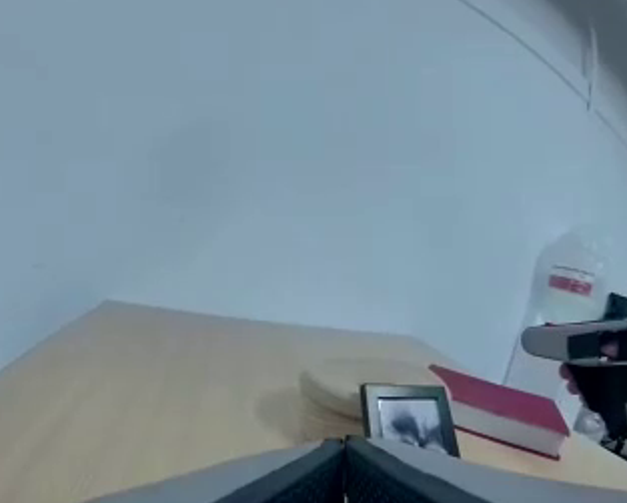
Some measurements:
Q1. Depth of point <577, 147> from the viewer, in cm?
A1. 121.7 cm

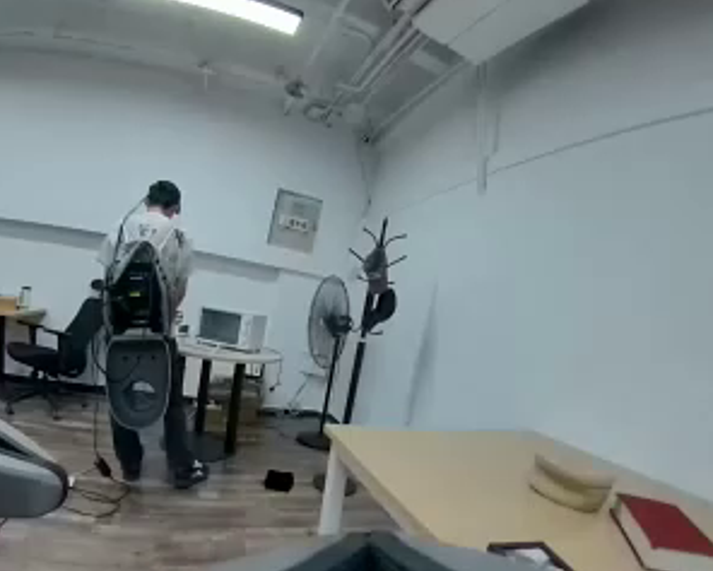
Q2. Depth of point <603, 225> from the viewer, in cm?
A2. 137.0 cm

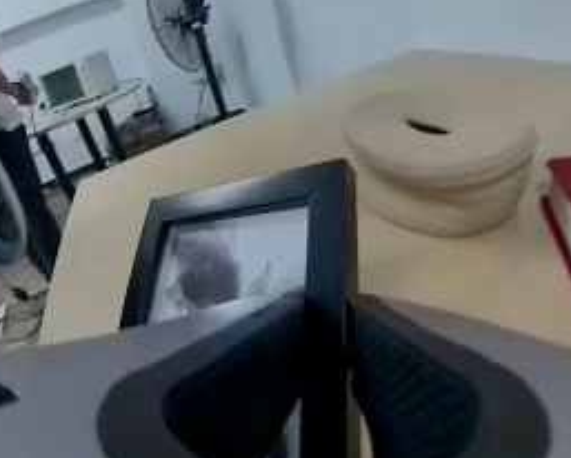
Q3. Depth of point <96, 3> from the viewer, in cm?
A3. 215.0 cm

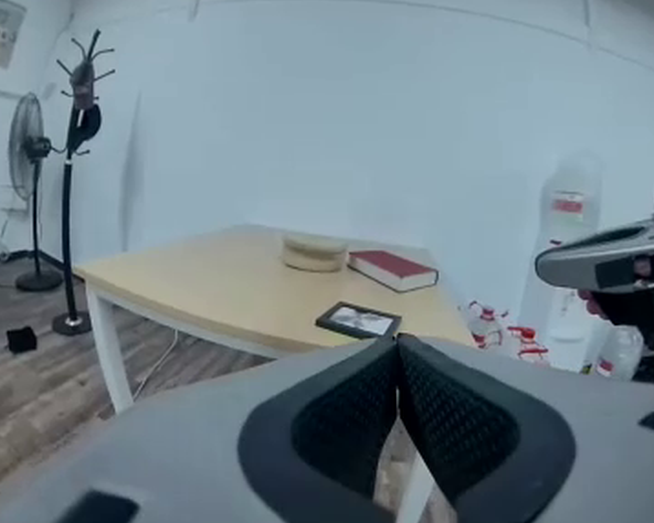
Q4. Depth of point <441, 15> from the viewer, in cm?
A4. 102.4 cm

